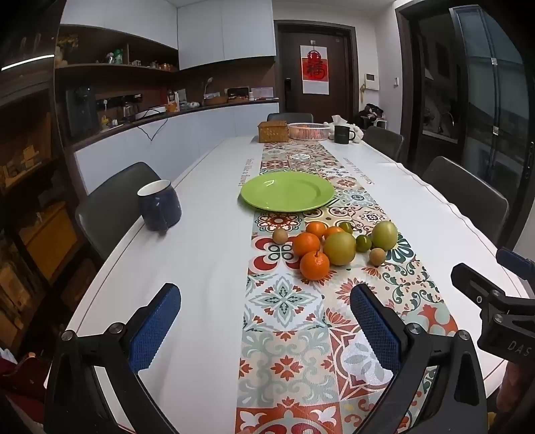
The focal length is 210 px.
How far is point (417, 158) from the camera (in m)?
1.64
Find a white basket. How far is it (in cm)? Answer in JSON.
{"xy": [301, 131], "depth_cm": 104.0}
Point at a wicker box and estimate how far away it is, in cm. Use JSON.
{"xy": [272, 131], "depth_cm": 100.0}
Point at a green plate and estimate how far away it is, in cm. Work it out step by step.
Position in the image: (283, 192)
Edges: (240, 191), (334, 191)
Span in the image = 334 - 240 = 94 px
True span: about 21.8 cm
Depth = focal length * true span / span in the image = 210 * 21.8 / 94 = 48.7 cm
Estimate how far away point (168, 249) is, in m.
0.35
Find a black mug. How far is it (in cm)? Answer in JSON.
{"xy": [160, 208], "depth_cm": 35.5}
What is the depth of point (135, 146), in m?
1.01
